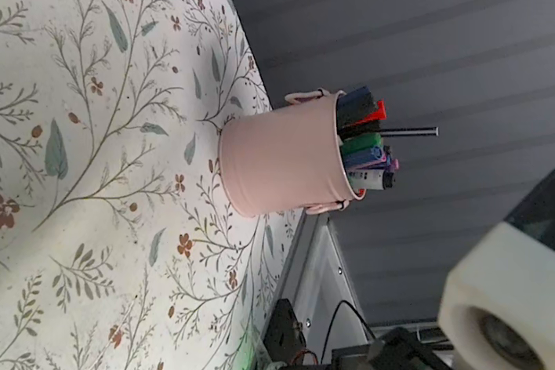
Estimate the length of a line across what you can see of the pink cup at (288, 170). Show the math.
Physical size ≈ 8.4 cm
Edge pixels: (275, 110), (297, 207)
Size in pixels = √((297 − 275)² + (207 − 110)²) = 99 px
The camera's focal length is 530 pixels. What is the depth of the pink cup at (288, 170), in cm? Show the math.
Depth = focal length × physical size ÷ size in pixels = 530 × 8.4 ÷ 99 = 45.0 cm
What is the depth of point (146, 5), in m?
0.419
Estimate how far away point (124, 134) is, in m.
0.367
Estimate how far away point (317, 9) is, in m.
0.617
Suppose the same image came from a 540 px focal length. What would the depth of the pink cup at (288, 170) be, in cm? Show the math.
Depth = focal length × physical size ÷ size in pixels = 540 × 8.4 ÷ 99 = 45.8 cm
